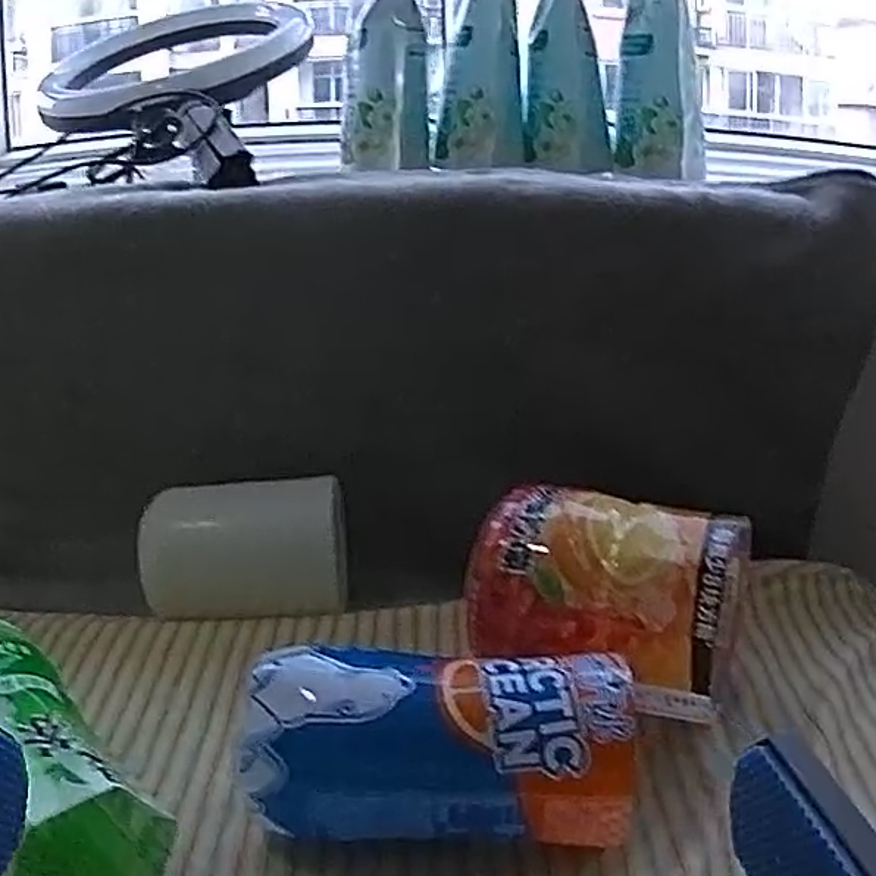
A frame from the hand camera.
> If someone at the camera is told to take the leftmost of the two, which do they pick, the white cup located at (243,543) or the blue-and-orange cup located at (441,763)?
The white cup
> Suppose a straight sweep across the picture passes the blue-and-orange cup located at (441,763) and then the white cup located at (243,543). Does it end on the right or left side?
Left
> If I poke the grey cushion located at (221,352) on its left side, will it slide toward the centre of the photo?
Yes
> Which image direction, left or right, takes a centred tool away from the red-orange cup located at (610,579)?
Left
